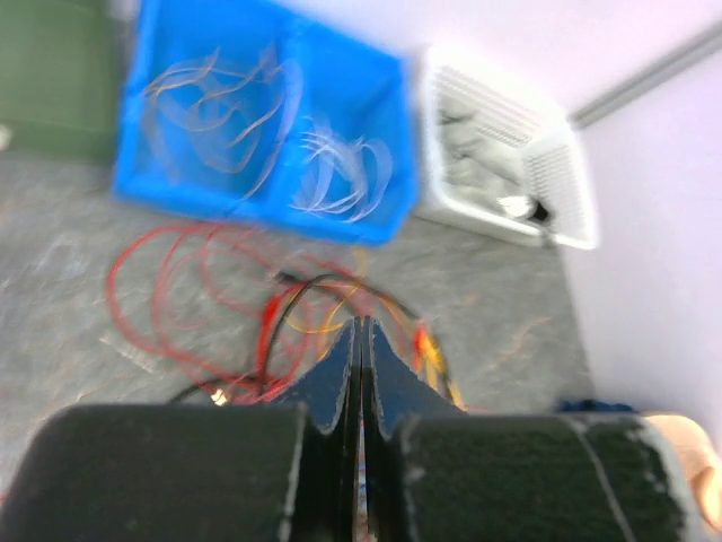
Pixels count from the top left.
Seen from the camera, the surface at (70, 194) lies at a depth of 16.9 inches.
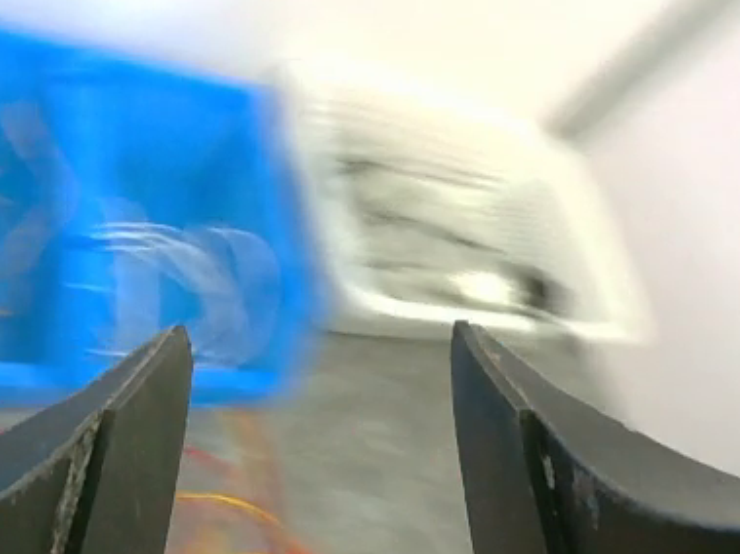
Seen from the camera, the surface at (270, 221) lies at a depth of 22.0 inches.
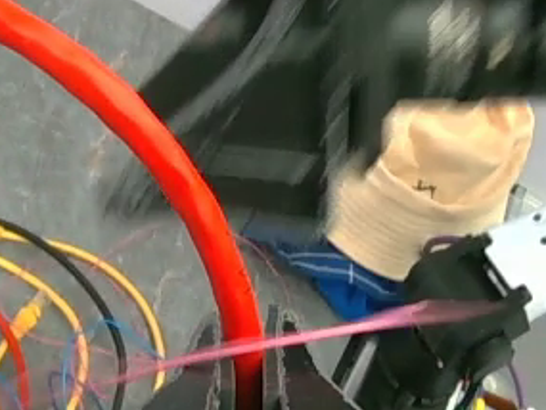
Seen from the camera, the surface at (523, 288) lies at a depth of 19.7 inches.
